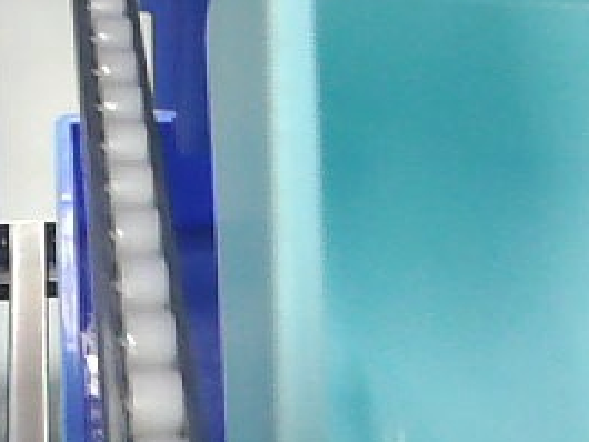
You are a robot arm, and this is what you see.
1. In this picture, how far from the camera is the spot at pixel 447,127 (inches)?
8.7
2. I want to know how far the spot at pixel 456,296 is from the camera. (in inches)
8.4
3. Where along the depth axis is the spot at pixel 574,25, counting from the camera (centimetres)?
22.9
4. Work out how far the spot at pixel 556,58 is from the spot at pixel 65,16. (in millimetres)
517
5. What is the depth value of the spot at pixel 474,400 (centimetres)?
20.8
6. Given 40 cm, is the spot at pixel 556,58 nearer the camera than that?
Yep.
